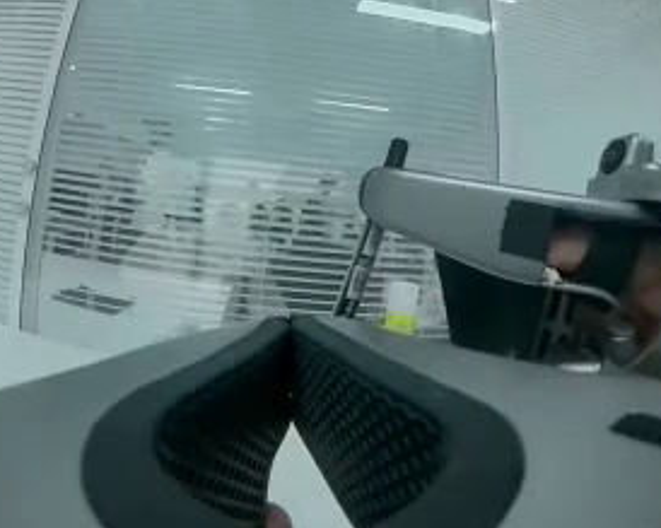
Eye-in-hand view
[request] Checking: how far is the surface at (49,174) from my camera right now (cm)? Round it. Reply in plain English.
[reply] In camera coordinates, the surface at (49,174) has a depth of 64 cm.
[request] Distance of the surface at (256,280) from the lens (cm)? Round it. Reply in plain English.
[reply] The z-distance from the camera to the surface at (256,280) is 76 cm.
[request] Give me the depth of the surface at (266,225). Give it in cm. Round it. Reply in plain English.
[reply] The surface at (266,225) has a depth from the camera of 75 cm.
[request] How far does the camera sit from the surface at (271,32) (cm)? Round it. Reply in plain English.
[reply] Measured from the camera, the surface at (271,32) is 69 cm away.
[request] Please tell me the depth of the surface at (423,321) as seen from the camera. Give it in cm. Round it. Reply in plain English.
[reply] Measured from the camera, the surface at (423,321) is 85 cm away.
